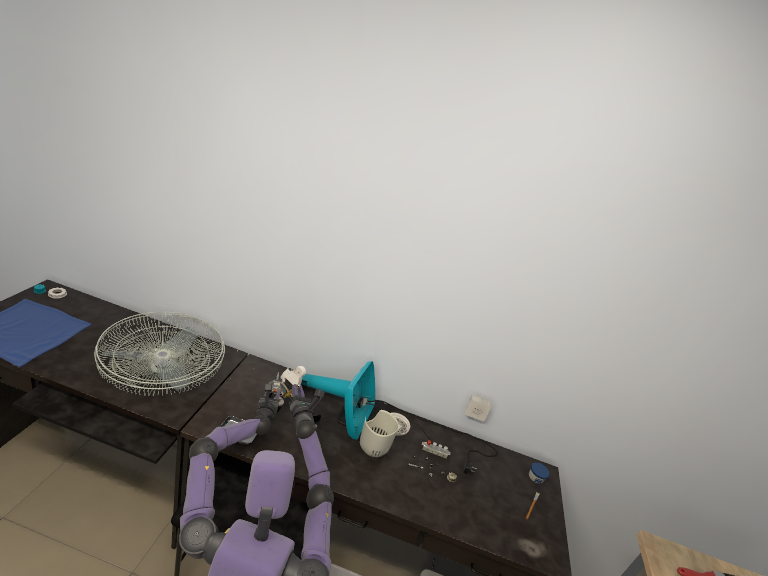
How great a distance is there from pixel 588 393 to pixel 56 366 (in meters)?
1.998

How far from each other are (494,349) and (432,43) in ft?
3.542

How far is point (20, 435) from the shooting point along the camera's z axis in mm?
2287

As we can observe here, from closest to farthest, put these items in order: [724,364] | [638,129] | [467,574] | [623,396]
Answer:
[638,129], [724,364], [623,396], [467,574]

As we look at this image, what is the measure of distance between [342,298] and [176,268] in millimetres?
736

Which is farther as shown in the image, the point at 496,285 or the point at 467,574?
the point at 467,574

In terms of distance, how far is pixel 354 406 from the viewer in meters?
1.850

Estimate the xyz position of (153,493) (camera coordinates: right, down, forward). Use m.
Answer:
(-1.081, 0.964, 2.203)

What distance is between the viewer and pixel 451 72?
1428mm

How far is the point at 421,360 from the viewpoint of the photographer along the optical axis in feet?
6.220

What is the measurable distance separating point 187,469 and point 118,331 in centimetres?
66.9

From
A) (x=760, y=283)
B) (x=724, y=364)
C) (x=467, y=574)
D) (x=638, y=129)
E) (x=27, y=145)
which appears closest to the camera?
(x=638, y=129)

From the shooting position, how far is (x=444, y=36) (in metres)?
1.392

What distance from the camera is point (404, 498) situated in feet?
5.347

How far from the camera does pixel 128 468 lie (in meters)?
2.279

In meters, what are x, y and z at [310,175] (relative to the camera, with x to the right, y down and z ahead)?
(-0.262, -0.401, 1.673)

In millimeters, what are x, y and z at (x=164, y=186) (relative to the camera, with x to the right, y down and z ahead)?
(-856, -396, 1832)

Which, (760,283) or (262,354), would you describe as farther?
(262,354)

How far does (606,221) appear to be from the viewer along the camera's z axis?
150.6 cm

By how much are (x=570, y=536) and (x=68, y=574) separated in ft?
6.857

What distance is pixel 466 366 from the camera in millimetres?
1858

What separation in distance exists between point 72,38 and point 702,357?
247.3 centimetres

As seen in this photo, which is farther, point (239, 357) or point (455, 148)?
point (239, 357)
